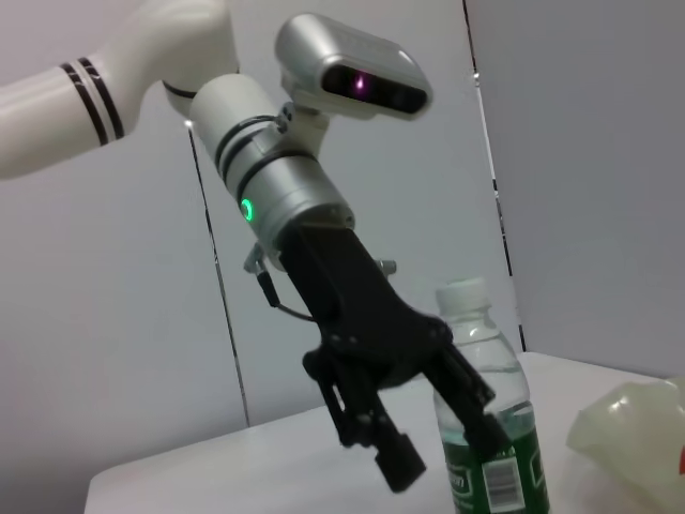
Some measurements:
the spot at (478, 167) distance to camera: 92 centimetres
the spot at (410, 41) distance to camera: 89 centimetres
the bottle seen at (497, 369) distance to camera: 40 centimetres
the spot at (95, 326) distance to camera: 78 centimetres
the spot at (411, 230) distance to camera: 90 centimetres
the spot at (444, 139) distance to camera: 91 centimetres
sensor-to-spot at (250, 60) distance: 83 centimetres
